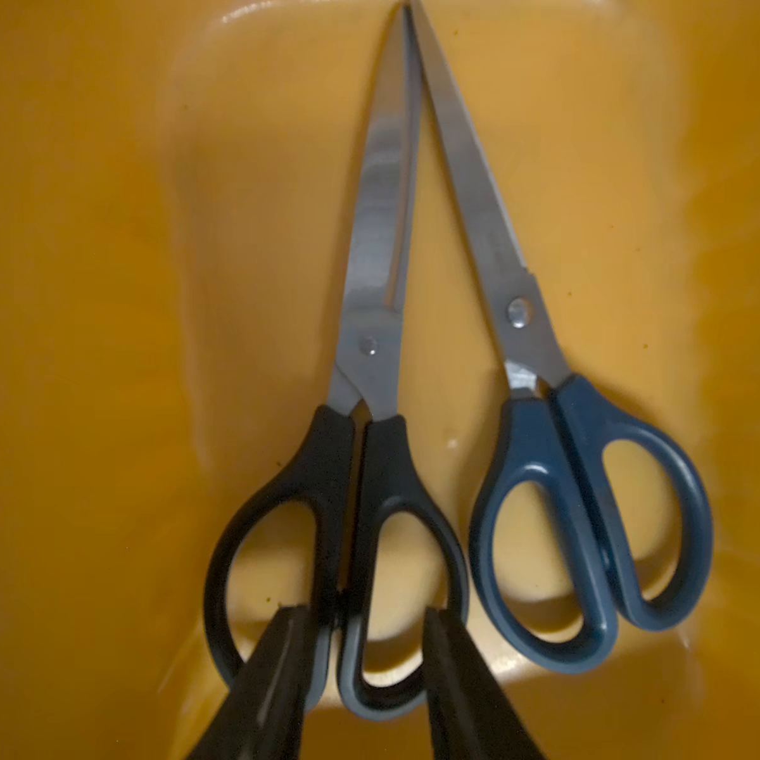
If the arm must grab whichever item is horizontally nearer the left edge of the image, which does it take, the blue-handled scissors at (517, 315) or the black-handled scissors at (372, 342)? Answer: The black-handled scissors.
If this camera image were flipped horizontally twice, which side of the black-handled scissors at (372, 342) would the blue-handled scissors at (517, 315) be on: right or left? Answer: Right.
